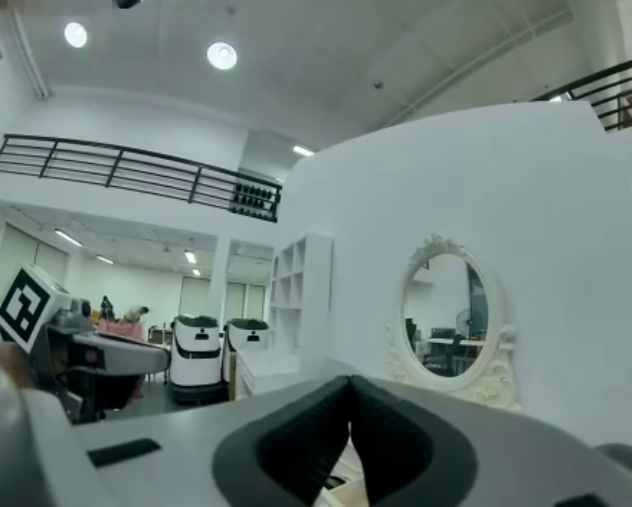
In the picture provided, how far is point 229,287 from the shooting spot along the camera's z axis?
6.69 meters

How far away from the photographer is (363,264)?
1.45 meters

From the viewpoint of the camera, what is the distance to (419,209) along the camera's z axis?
3.578ft

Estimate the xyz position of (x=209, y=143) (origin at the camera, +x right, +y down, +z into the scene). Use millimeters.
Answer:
(-2134, -2168, 3985)

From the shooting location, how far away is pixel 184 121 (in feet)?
12.63

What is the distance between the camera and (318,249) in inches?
73.19

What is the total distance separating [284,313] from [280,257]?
2.068ft

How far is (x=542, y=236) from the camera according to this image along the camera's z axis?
0.53 m

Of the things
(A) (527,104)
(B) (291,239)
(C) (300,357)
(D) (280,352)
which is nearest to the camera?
(A) (527,104)

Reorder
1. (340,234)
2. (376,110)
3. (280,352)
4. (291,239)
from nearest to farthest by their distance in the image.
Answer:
1. (340,234)
2. (280,352)
3. (291,239)
4. (376,110)

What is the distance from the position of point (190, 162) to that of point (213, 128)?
1.17 metres

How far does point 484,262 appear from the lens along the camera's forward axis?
2.334 ft

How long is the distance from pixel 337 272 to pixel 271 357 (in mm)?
1041

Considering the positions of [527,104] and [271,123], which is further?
[271,123]

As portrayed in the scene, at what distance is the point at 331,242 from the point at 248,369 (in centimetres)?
127.3

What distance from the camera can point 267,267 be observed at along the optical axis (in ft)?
18.61

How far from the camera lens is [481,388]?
58.4cm

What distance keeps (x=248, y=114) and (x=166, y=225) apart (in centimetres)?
272.3

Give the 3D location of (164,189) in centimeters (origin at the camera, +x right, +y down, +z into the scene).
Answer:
(-249.8, -106.9, 327.2)

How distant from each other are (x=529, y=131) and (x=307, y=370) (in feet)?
6.54

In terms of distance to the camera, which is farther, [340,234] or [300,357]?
[340,234]

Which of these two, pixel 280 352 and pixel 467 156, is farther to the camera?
pixel 280 352

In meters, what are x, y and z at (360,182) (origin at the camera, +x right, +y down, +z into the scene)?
(0.347, -0.578, 1.687)
